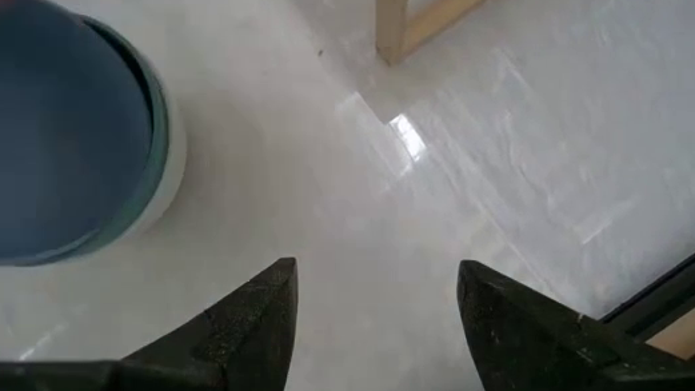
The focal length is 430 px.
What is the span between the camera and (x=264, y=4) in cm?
33.0

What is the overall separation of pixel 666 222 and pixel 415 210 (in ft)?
0.54

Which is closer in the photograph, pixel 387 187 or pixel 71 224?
pixel 71 224

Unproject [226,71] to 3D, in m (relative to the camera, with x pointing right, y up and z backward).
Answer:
(-0.092, 0.094, -0.326)

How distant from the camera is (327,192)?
1.016 feet

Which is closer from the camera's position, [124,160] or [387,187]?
[124,160]

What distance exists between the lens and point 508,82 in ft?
1.01

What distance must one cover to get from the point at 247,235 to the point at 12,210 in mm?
142

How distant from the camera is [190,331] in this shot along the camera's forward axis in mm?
66

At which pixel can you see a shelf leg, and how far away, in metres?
(395,15), 0.259 metres

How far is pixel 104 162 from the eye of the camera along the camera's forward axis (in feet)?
0.70

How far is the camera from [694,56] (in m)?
0.30

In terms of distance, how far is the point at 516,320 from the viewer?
7.9 centimetres

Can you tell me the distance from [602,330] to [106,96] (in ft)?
0.74

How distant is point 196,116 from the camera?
0.32 meters

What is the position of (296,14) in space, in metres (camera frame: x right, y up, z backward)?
(-0.039, 0.137, -0.328)

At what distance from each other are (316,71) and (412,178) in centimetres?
10.7

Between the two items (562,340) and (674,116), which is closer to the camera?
(562,340)
